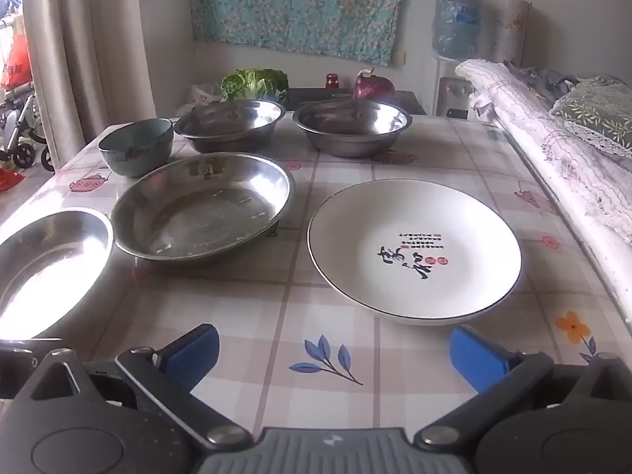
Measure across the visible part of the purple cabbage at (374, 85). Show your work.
Actual size ~ 8.9 cm
Opposite edges: (354, 81), (395, 89)
Size in pixels = sqrt((395 - 354)**2 + (89 - 81)**2) = 42 px
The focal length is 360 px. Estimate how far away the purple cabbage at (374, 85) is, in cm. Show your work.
Depth = focal length * actual size / size in pixels = 360 * 8.9 / 42 = 76.3 cm
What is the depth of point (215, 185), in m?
0.414
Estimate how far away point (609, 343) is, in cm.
23.7
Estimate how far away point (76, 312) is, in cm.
23.1
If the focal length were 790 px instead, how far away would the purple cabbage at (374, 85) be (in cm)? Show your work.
Depth = focal length * actual size / size in pixels = 790 * 8.9 / 42 = 167.4 cm
